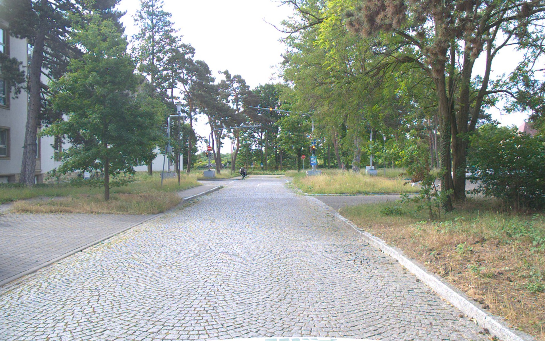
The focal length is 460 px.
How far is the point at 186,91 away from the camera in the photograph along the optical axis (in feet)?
223

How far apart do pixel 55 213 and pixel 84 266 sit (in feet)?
31.6

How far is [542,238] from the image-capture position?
22.7ft

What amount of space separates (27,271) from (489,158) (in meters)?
12.0

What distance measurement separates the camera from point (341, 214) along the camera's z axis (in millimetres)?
14691

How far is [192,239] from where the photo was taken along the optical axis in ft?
32.8

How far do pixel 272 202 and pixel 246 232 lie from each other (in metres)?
8.60

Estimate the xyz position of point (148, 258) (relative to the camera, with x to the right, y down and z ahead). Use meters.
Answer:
(-2.24, 1.50, 7.97)

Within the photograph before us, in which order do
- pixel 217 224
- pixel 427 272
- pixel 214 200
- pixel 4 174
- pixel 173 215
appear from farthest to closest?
pixel 4 174 > pixel 214 200 > pixel 173 215 > pixel 217 224 > pixel 427 272

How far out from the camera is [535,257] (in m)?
5.92

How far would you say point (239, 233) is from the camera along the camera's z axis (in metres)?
10.8

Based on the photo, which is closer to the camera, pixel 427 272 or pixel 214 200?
pixel 427 272

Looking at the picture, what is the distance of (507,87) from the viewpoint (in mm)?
14470

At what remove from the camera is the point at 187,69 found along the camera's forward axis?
61.4 meters

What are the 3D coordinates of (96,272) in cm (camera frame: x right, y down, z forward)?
(-274, 152, 696)

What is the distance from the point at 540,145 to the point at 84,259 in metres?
12.6

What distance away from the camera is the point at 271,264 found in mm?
7314

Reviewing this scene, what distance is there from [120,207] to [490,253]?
13452mm

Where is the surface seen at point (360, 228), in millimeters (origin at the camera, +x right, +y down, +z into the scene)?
(2060, 1428, 11300)

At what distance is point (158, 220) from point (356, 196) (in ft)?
38.7

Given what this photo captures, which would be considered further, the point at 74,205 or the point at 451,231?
the point at 74,205

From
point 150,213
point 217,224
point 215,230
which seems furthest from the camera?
point 150,213

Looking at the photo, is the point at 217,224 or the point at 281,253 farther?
the point at 217,224
